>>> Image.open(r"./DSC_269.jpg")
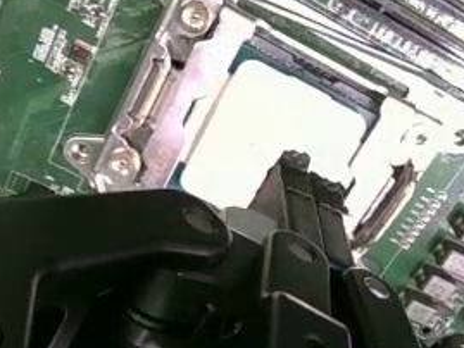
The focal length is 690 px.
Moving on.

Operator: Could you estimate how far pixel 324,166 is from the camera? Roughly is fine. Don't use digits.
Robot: Nineteen centimetres.
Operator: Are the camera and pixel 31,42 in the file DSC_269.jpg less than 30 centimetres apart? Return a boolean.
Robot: True
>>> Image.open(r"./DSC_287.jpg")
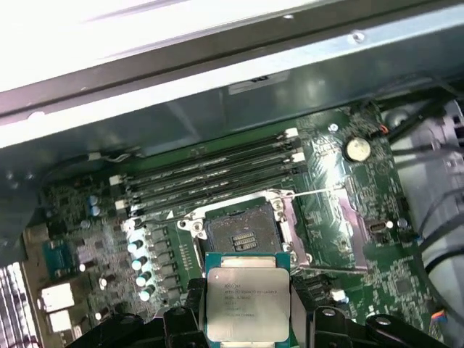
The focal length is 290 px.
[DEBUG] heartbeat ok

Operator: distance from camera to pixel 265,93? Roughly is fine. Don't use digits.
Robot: Sixteen centimetres.
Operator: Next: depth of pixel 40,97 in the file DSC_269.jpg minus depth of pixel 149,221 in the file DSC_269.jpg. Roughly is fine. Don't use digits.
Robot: Nine centimetres.
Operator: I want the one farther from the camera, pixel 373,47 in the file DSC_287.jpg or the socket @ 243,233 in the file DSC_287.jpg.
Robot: The socket @ 243,233 in the file DSC_287.jpg.
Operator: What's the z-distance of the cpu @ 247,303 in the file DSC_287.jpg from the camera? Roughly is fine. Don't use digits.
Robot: Fifteen centimetres.
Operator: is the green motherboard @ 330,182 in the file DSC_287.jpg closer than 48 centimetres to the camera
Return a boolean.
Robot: True
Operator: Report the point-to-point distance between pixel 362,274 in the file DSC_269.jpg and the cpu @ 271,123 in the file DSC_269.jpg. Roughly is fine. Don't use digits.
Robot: Seven centimetres.
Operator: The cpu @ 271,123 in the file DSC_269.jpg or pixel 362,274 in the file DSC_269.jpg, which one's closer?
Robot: Pixel 362,274 in the file DSC_269.jpg.
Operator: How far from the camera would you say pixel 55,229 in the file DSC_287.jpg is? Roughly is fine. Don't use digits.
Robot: Twenty-three centimetres.
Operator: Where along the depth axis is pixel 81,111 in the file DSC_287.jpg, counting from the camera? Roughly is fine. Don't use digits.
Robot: Ten centimetres.
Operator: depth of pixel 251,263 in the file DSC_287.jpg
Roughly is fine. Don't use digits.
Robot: Fifteen centimetres.
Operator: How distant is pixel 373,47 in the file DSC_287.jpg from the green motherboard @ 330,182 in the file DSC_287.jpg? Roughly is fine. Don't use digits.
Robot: Sixteen centimetres.
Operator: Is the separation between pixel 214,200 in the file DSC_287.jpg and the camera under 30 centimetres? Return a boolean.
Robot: True
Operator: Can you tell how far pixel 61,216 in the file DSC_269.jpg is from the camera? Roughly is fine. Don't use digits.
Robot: Ten centimetres.
